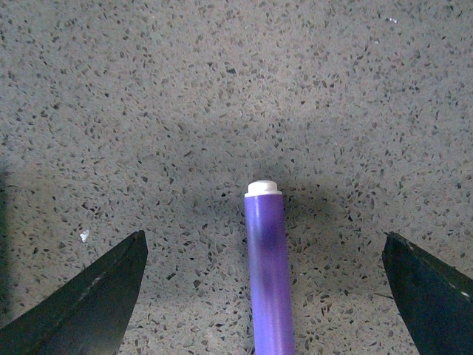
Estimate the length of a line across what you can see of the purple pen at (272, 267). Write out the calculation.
Real size ≈ 1.5 cm
Edge pixels: (249, 269), (287, 266)
Size in the image = √((287 − 249)² + (269 − 266)²) = 38 px
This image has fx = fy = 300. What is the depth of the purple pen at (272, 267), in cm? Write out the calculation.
Distance from the camera = focal length × real size / size in the image = 300 × 1.5 / 38 = 11.8 cm
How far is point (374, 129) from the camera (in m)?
0.134
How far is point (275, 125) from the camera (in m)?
0.134
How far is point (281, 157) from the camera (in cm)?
13.2
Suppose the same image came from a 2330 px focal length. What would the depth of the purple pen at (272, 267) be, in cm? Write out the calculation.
Distance from the camera = focal length × real size / size in the image = 2330 × 1.5 / 38 = 92.0 cm
